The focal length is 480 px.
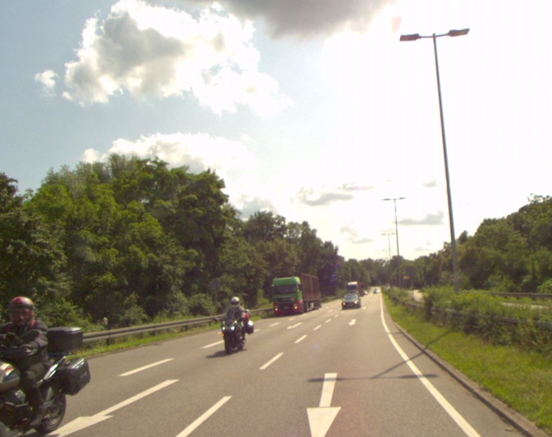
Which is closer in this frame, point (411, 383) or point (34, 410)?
point (34, 410)

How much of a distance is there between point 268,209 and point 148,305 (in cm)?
4352

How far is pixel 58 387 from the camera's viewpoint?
5.81m

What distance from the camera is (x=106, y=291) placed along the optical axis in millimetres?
31093

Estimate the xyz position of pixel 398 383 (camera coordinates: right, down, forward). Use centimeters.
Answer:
(225, 299, 828)

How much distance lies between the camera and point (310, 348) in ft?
49.3

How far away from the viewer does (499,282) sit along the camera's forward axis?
61309 millimetres

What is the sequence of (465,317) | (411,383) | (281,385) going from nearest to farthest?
(411,383) → (281,385) → (465,317)

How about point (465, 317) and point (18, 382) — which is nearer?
point (18, 382)

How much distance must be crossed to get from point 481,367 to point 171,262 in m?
30.2

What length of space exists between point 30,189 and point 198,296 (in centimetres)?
1329

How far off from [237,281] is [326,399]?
4438cm

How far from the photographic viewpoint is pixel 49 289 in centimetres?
2213

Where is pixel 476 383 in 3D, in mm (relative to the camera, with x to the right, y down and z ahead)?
(3223, 2623, 7110)

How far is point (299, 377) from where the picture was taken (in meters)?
9.69

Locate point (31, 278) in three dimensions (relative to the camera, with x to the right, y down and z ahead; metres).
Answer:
(-9.99, 2.65, 21.10)

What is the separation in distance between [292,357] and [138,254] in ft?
59.4

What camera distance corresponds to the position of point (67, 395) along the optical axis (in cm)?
583

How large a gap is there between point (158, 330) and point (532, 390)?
62.3 feet

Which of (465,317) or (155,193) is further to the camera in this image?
(155,193)

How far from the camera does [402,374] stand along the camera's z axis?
9.20 metres

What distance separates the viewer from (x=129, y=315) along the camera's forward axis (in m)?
28.7

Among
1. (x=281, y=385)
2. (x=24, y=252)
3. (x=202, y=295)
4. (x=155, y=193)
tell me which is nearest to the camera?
(x=281, y=385)
